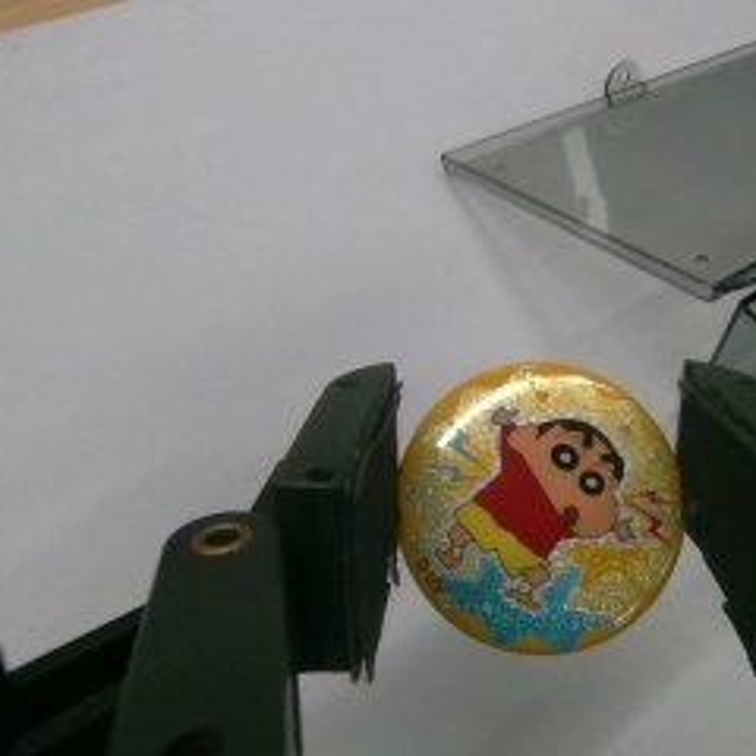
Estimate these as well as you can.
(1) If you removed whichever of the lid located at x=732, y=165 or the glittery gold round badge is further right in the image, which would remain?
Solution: the glittery gold round badge
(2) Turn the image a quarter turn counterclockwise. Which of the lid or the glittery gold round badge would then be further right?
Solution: the glittery gold round badge
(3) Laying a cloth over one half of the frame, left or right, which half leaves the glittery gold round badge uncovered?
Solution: left
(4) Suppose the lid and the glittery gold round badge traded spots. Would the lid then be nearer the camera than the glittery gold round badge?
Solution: yes
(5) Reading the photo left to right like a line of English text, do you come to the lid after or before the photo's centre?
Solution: after
